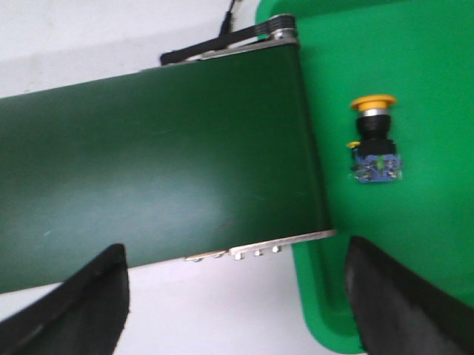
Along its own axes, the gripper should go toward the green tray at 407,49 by 165 mm to the right and 54 mm up.
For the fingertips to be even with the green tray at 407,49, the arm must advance 282 mm.
